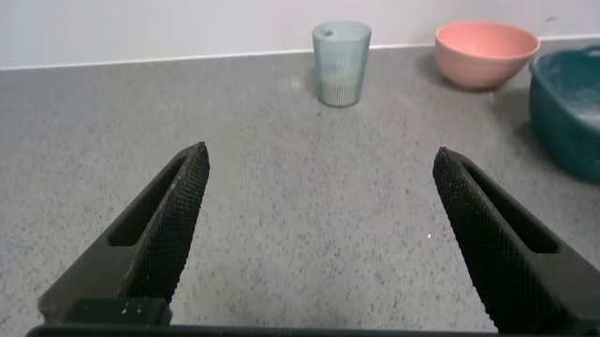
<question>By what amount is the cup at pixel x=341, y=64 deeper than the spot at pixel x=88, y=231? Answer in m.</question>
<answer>0.094 m</answer>
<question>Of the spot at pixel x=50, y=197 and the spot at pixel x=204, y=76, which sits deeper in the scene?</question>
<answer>The spot at pixel x=204, y=76</answer>
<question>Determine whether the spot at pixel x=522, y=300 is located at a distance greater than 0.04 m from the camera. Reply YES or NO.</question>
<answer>YES</answer>
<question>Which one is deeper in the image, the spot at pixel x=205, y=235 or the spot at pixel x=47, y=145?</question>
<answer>The spot at pixel x=47, y=145</answer>
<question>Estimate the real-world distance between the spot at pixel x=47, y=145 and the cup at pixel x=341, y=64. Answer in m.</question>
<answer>0.464 m</answer>
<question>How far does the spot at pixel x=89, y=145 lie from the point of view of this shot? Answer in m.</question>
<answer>0.455 m</answer>
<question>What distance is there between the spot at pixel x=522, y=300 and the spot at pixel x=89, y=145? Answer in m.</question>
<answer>0.533 m</answer>
